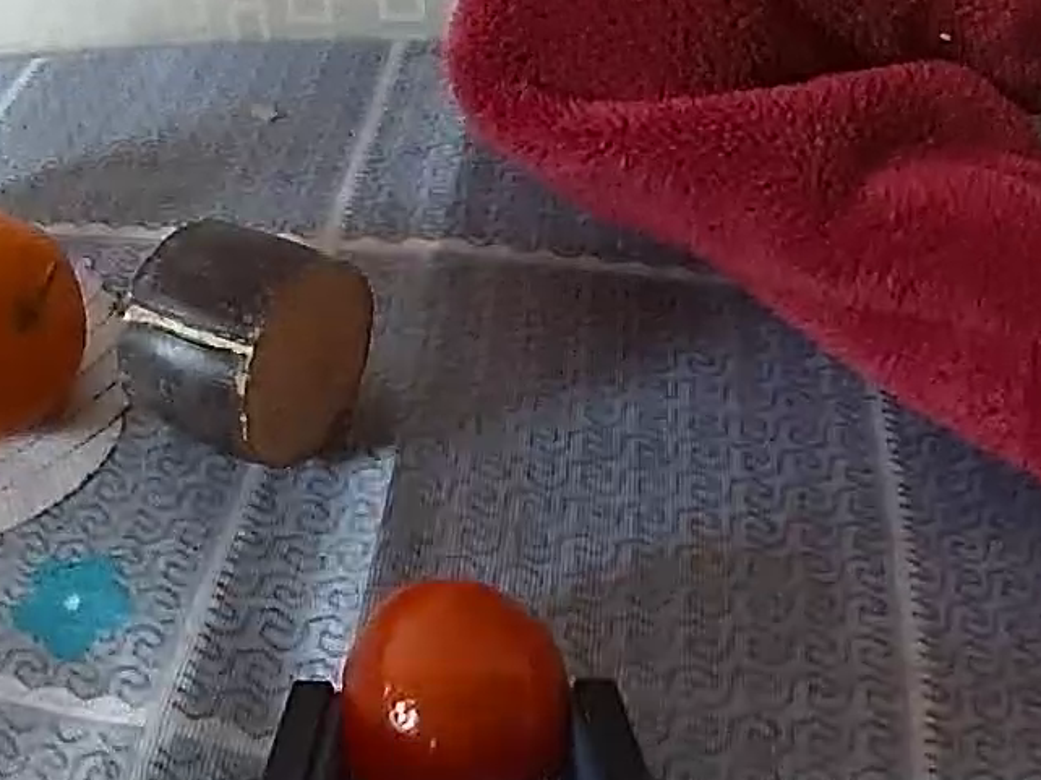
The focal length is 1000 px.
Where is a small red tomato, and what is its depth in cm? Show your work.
Location: (454, 693)
Edges: (342, 700), (569, 700)
Size in pixels = 569 - 342 = 227 px
Physical size ~ 2.6 cm
Distance from the camera = focal length * physical size / size in pixels = 1000 * 2.6 / 227 = 11.5 cm
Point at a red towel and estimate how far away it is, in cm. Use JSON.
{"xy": [1038, 284], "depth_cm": 12.8}
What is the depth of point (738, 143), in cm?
14.2
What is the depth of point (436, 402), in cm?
16.9
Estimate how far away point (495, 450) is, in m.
0.163
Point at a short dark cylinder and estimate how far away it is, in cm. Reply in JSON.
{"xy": [244, 359], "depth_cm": 13.6}
